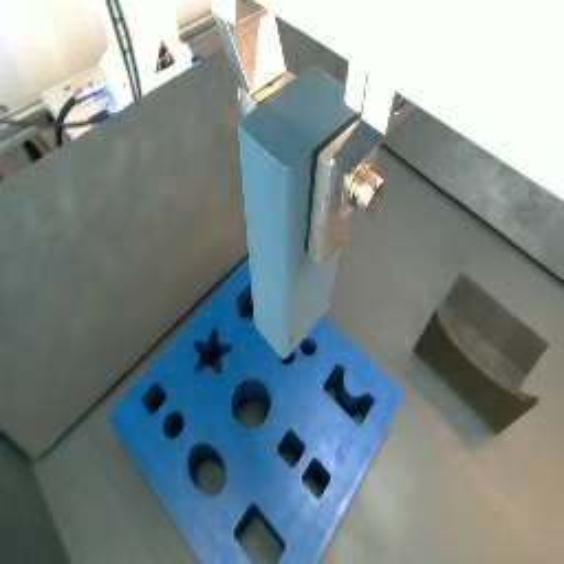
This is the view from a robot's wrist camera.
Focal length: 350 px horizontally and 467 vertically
Q: the blue board at (265, 432) or the spot at pixel (525, 335) nearer to camera
Use a full sentence.
A: When the blue board at (265, 432) and the spot at pixel (525, 335) are compared by distance to the camera, the closer is the blue board at (265, 432).
Q: From the camera's viewpoint, is the spot at pixel (34, 543) closer in than the spot at pixel (78, 483)? Yes or no?
A: Yes.
Q: What's the depth of the spot at pixel (351, 490) in this frame? Use a full sentence.
A: The estimated depth of the spot at pixel (351, 490) from the camera is 335 mm.
Q: How far off is the spot at pixel (201, 413) from whoever took this picture? Use a full sentence.
A: The distance between the lens and the spot at pixel (201, 413) is 367 mm.
Q: For this photo, is the spot at pixel (311, 287) or the spot at pixel (320, 454) closer to the camera? Use a full sentence.
A: Checking the spot at pixel (311, 287) against the spot at pixel (320, 454), the one with less depth is the spot at pixel (311, 287).
